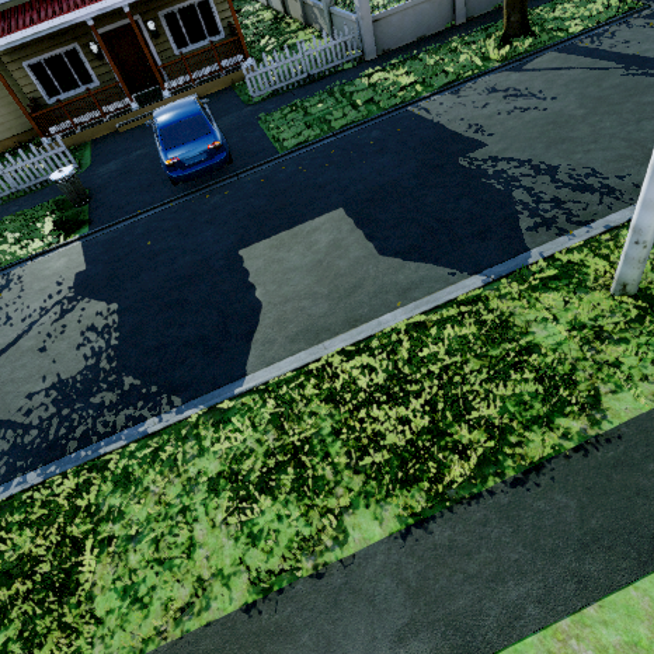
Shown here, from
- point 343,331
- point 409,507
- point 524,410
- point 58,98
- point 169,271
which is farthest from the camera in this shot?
point 58,98

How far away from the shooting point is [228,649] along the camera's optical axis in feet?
14.3

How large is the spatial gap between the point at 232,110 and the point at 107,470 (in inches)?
494

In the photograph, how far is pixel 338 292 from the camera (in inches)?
303

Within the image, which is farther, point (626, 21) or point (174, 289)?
point (626, 21)

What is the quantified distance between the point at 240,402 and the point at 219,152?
24.1 ft

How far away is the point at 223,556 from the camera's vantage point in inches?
197

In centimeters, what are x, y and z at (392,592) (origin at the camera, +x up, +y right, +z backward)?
(-258, 63, -435)

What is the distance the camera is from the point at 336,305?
750 centimetres

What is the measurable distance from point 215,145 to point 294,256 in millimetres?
4428

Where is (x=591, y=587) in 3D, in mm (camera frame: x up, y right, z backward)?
(-2328, 2367, -4022)

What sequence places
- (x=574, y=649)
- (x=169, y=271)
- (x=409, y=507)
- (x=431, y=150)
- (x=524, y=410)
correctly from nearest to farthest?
(x=574, y=649) → (x=409, y=507) → (x=524, y=410) → (x=169, y=271) → (x=431, y=150)

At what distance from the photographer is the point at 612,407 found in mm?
5106

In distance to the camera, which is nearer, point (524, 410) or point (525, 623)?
point (525, 623)

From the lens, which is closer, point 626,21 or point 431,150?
point 431,150

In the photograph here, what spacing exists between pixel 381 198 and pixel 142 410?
20.1 feet

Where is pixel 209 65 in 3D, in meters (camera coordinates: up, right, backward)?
(10.18, -4.56, -17.48)

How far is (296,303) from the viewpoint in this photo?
25.4 feet

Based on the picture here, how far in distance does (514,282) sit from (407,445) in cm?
315

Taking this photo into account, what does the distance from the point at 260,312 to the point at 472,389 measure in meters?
3.82

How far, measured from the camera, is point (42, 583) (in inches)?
206

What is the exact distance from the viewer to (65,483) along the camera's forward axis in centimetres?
631

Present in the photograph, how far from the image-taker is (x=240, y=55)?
1608 cm
